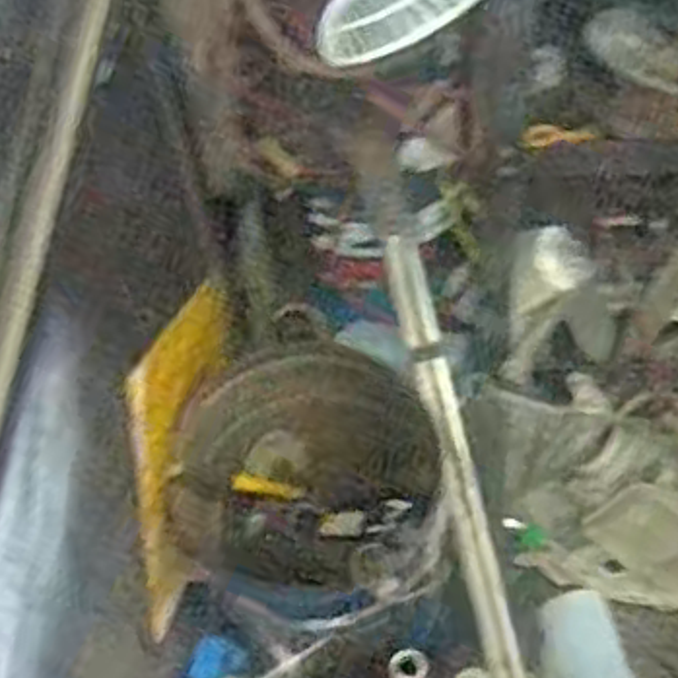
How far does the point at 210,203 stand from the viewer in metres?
1.30

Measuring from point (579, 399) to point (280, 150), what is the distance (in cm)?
52.1

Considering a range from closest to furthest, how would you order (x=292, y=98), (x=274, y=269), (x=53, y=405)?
(x=53, y=405) → (x=292, y=98) → (x=274, y=269)

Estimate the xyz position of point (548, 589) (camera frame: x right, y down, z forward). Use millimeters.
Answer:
(261, 312, 1338)

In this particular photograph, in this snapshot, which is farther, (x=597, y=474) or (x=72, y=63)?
(x=597, y=474)

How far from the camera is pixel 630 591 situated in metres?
1.33

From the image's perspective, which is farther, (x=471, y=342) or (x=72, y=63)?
(x=471, y=342)

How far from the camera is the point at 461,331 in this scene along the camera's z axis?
1.47m

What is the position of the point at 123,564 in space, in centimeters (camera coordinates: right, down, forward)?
(-20.9, 22.0, 107.3)

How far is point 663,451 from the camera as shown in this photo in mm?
1322

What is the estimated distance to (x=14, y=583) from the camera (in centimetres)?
75.5

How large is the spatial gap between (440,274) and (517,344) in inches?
6.43

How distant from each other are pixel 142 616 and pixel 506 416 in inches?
21.43

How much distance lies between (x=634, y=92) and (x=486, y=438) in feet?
1.60

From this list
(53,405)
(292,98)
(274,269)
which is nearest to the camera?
(53,405)

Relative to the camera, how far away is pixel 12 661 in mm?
759

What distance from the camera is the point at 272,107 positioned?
1.30 metres

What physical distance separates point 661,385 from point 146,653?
775 millimetres

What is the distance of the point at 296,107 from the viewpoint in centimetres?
131.2

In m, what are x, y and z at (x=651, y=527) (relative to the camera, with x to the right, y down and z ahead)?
(0.386, 0.233, 1.323)

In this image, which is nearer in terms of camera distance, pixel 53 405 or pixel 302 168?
pixel 53 405

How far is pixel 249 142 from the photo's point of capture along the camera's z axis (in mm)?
1309

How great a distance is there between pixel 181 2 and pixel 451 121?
34.1 cm
